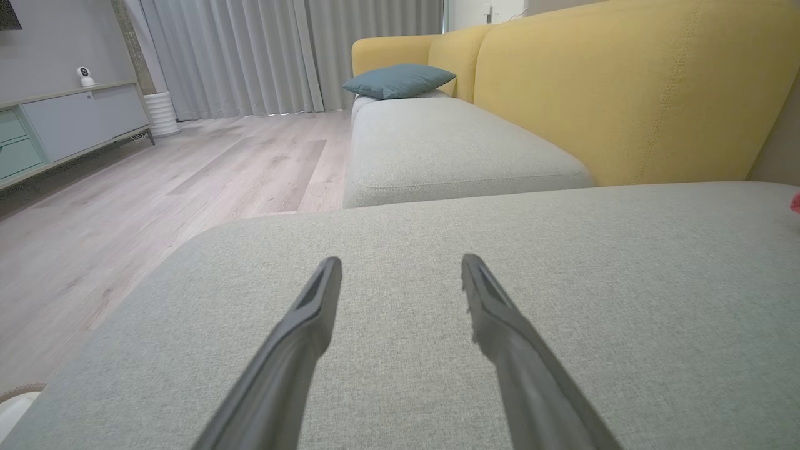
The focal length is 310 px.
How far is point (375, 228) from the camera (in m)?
0.40
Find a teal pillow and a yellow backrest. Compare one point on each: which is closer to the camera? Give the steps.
Teal pillow: at (404, 80), depth ~ 158.3 cm
Yellow backrest: at (645, 82), depth ~ 56.8 cm
Comparison: 56.8 < 158.3
Closer: yellow backrest
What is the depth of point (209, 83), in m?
3.28
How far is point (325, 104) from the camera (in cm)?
352.6
